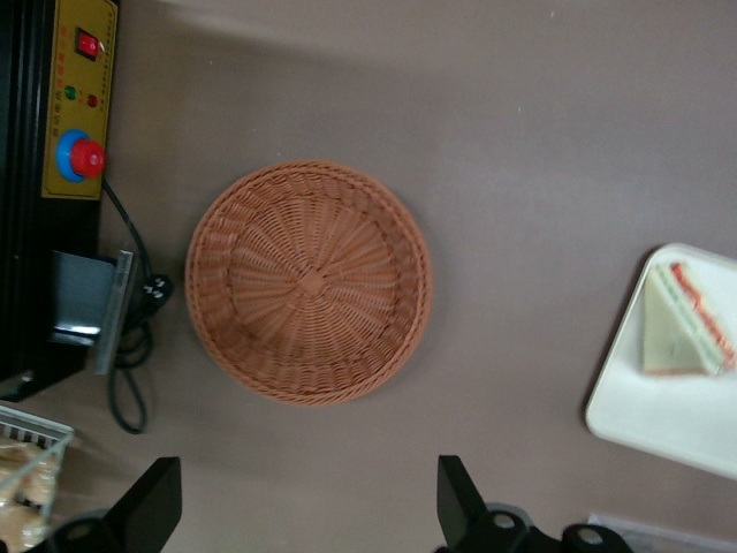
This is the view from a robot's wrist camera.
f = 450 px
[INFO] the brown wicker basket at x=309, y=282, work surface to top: 2.2 inches
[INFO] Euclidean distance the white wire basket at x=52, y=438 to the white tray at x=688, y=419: 33.2 inches
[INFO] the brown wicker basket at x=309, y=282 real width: 11.3 inches
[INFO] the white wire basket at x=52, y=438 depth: 23.4 inches
